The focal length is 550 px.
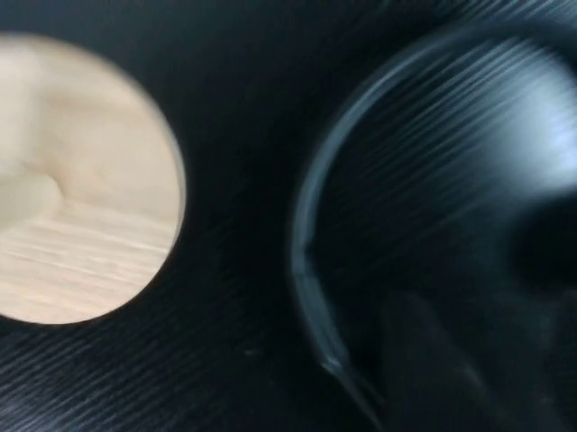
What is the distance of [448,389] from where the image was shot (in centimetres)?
8.3

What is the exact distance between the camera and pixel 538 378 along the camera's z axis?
104mm

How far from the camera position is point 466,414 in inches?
2.91

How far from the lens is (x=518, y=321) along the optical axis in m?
0.109

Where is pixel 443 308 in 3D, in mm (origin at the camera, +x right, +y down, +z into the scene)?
(30, 17, 109)

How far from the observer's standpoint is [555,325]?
10.3 centimetres

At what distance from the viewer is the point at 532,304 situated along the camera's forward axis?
110 millimetres

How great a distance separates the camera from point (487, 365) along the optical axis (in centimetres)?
8.7

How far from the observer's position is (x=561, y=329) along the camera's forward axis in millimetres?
101

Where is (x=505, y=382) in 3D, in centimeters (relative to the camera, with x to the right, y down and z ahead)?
(3.2, 2.4, 8.2)

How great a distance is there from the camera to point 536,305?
0.355 feet
